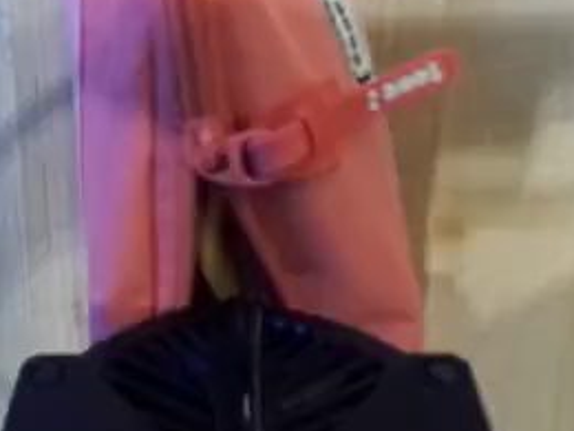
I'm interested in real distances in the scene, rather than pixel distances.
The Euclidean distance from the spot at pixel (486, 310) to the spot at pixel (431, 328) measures 1.9 centimetres.
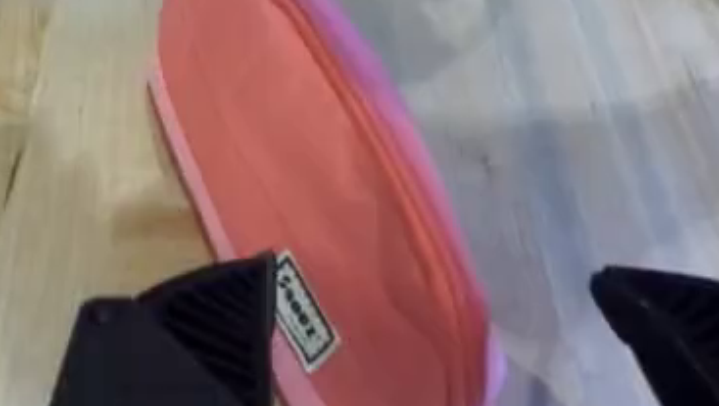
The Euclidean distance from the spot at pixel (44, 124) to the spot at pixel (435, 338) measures 20.2 centimetres.
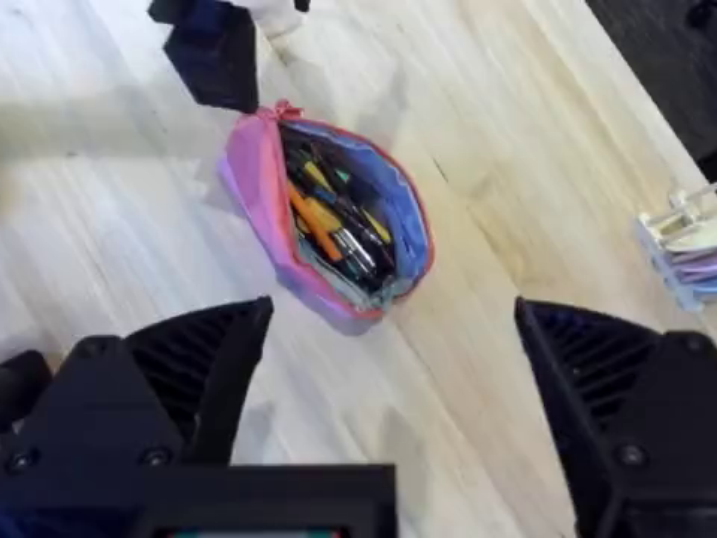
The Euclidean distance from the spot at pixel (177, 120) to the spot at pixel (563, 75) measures 45.0 centimetres.
